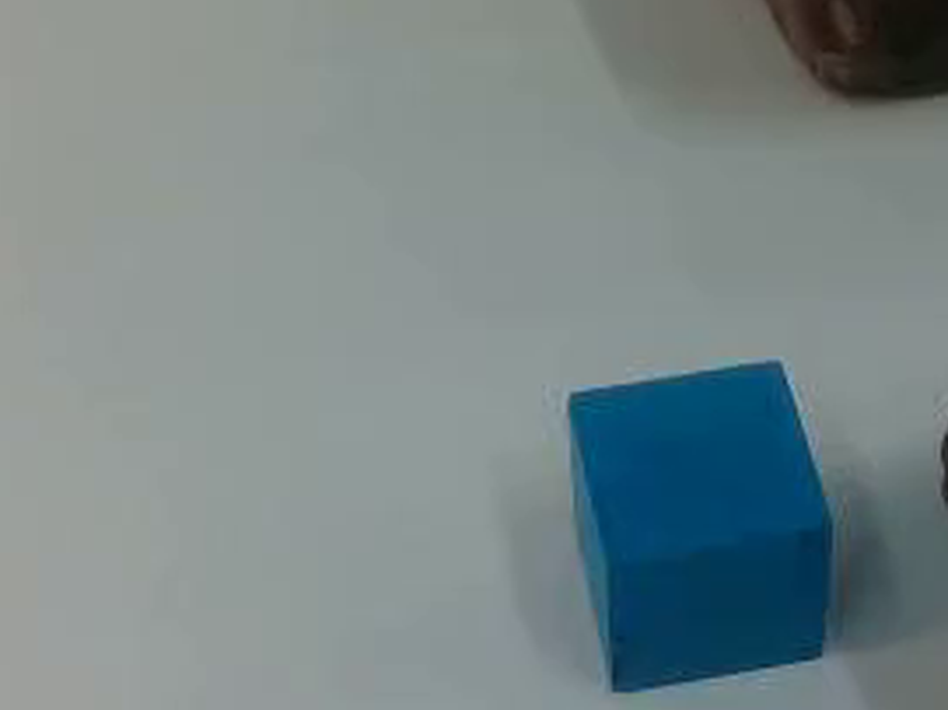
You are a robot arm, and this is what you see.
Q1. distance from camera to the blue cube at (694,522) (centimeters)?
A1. Approximately 44.7 centimeters

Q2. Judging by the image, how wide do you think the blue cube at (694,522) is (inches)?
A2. Approximately 2.0 inches

